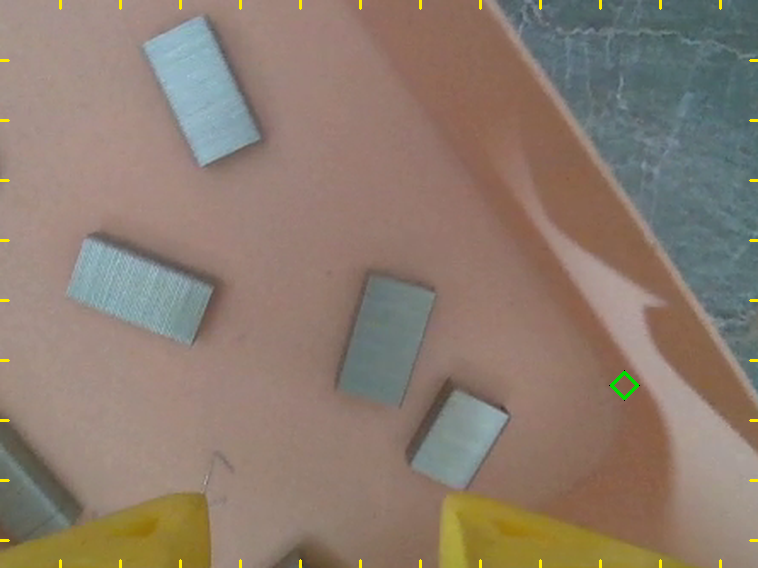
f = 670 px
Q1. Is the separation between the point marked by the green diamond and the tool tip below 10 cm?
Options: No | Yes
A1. Yes

